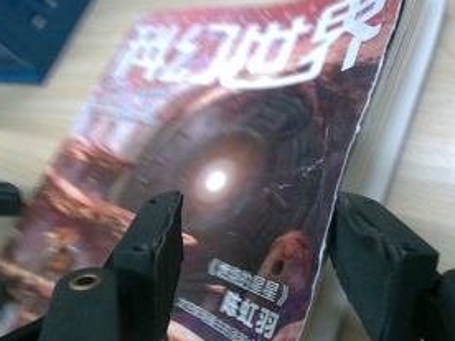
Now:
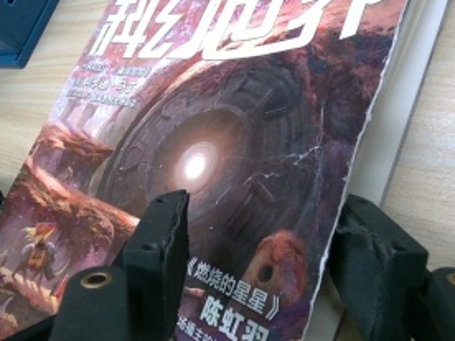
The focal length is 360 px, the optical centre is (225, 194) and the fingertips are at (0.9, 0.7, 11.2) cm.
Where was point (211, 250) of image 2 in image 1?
[231, 252]
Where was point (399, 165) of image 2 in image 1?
[396, 181]
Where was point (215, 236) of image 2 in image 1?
[234, 240]
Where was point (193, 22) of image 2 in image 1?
[211, 52]
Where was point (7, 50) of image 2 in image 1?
[27, 67]
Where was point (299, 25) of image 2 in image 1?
[309, 62]
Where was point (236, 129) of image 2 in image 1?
[254, 149]
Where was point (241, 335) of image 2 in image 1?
[256, 321]
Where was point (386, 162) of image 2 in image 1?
[384, 177]
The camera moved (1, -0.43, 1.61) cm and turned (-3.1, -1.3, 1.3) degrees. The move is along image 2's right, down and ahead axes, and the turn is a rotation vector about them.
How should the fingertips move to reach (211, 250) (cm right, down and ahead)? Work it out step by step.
Match in image 1: (231, 252)
Lens distortion: small
Corrected for the turn = (231, 252) rotated by (3.1, 1.3, -1.3) degrees = (240, 232)
Parallax in x = 240 − 211 = 29 px
Pixels from centre = 240 − 225 = 15 px
Depth = (focal length × move right − pixels from centre × move ahead) ÷ parallax = (360 × 1 − 15 × 1.61) ÷ 29 = (360 − 24.15) ÷ 29 = 335.85 ÷ 29 = 11.6 cm
Right of the camera = (x − centre x) × depth ÷ focal length = (211 − 225) × 11.6 ÷ 360 = -0.5 cm
Down from the camera = (y − centre y) × depth ÷ focal length = (250 − 194) × 11.6 ÷ 360 = 1.8 cm
Offset = (right, down, depth) − fingertips = (-0.5, 1.8, 11.6) − (0.9, 0.7, 11.2) = (-1.4, 1.1, 0.4) cm
Would closing now pinch that exact spot? maybe
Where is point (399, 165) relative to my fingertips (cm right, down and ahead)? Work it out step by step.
Match in image 1: (396, 181)
Lens distortion: small
Corrected for the turn = (396, 181) rotated by (3.1, 1.3, -1.3) degrees = (406, 157)
Parallax in y = 157 − 165 = -8 px, too small to triangulate
Estimated depth ≈ 11.5 cm
Right of the camera = (x − centre x) × depth ÷ focal length = (399 − 225) × 11.5 ÷ 360 = 5.6 cm
Down from the camera = (y − centre y) × depth ÷ focal length = (165 − 194) × 11.5 ÷ 360 = -0.9 cm
Offset = (right, down, depth) − fingertips = (5.6, -0.9, 11.5) − (0.9, 0.7, 11.2) = (4.7, -1.6, 0.3) cm
Would closing now pinch that exact spot? maybe
